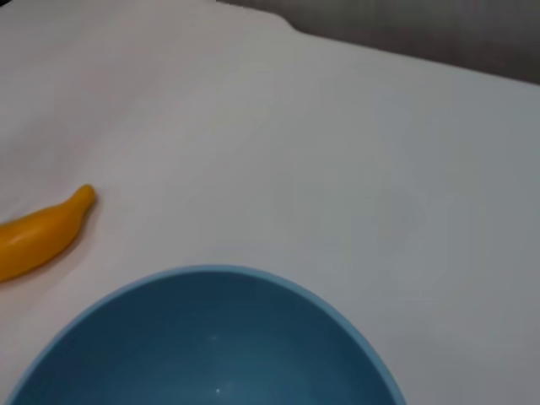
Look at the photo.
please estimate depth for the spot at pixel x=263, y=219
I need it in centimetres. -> 37.5
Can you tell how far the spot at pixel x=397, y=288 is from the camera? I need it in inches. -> 12.6
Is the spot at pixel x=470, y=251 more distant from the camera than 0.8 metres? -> no
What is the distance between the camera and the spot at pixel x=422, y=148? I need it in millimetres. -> 406
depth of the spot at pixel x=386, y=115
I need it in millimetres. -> 440
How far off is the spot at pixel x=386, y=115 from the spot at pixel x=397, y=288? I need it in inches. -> 7.0
